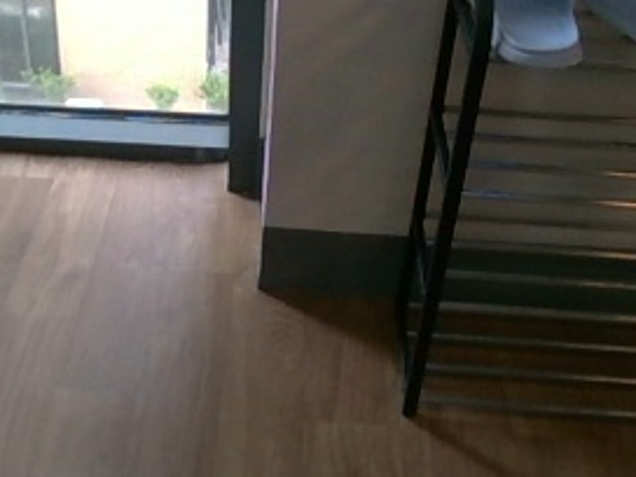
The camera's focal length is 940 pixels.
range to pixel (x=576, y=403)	112.9 cm
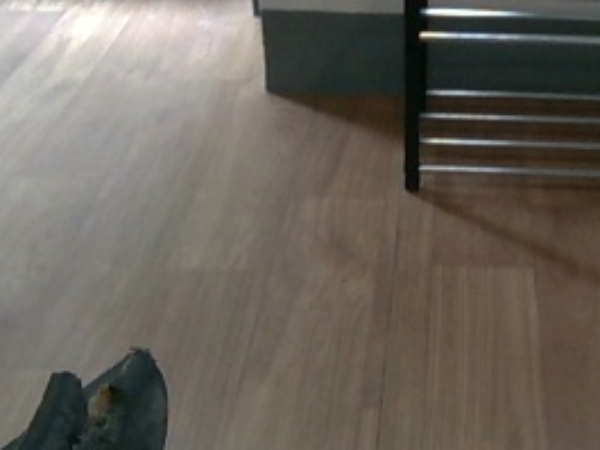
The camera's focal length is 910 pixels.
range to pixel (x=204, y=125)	117.5 cm
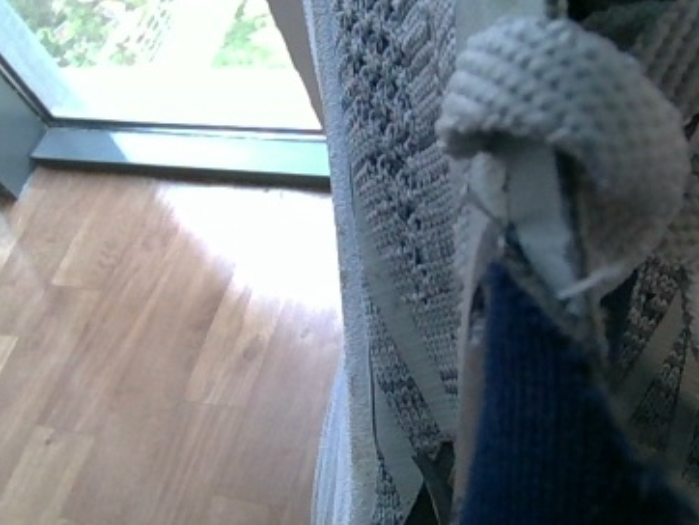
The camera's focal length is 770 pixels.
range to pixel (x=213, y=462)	98.1 cm
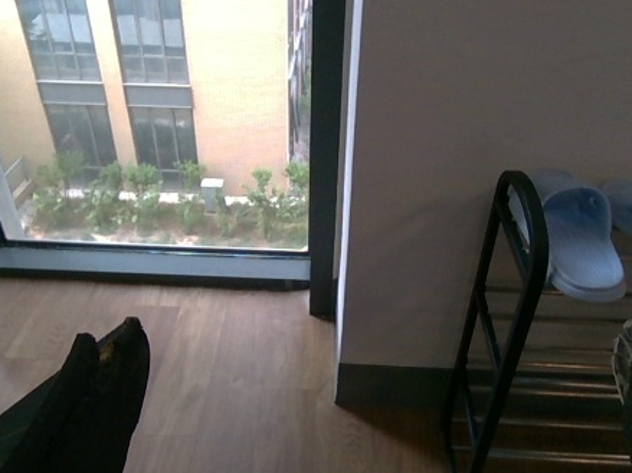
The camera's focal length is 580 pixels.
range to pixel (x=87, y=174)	122.8 cm
